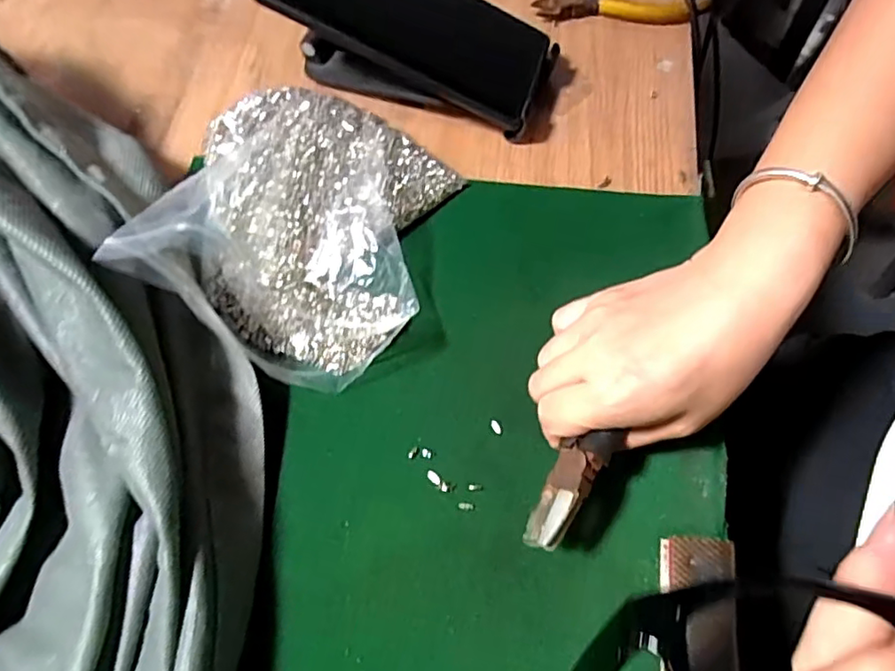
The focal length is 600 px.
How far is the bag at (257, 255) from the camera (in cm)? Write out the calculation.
Edges: (198, 167), (418, 314)
True size ≈ 14.4 cm
Size in pixels = √((418 - 198)² + (314 - 167)²) = 265 px
Depth = focal length · true size / size in pixels = 600 · 14.4 / 265 = 32.6 cm
